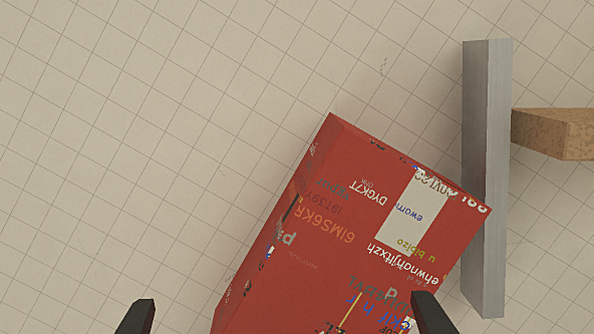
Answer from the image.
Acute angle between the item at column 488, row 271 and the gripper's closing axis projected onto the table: 87°
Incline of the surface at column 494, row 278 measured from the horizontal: 0°
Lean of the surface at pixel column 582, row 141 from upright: 90°
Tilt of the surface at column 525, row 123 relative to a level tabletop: 90°
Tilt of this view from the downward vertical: 13°
